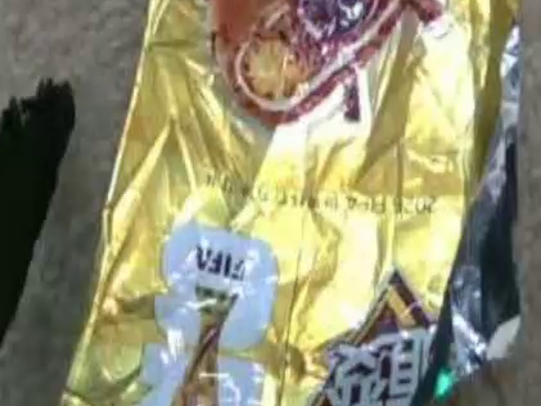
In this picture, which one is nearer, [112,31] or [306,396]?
[306,396]

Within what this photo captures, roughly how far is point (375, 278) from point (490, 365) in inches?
1.35

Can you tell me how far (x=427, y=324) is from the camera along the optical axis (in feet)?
0.352

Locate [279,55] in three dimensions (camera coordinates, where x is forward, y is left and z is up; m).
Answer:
(0.117, -0.002, 0.021)

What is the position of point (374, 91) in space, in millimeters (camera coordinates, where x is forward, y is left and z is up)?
(115, -19, 16)

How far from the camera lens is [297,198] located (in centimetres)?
11.1

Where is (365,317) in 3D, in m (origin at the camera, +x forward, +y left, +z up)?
(0.107, -0.016, -0.014)

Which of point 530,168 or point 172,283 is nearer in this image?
point 172,283

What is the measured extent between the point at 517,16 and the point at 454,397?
58 millimetres

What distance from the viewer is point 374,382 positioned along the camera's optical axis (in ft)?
0.349

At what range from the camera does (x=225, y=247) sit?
0.110m

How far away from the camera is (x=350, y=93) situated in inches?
4.55

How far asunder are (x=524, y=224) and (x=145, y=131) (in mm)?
79

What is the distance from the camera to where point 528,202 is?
13.1 cm

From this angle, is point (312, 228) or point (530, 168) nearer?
point (312, 228)

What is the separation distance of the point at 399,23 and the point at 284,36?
0.073 ft

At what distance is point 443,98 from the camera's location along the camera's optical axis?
0.378ft

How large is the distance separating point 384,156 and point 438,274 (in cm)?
1.8

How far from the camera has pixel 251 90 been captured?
0.116 metres

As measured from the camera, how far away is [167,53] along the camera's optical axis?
11.6 centimetres
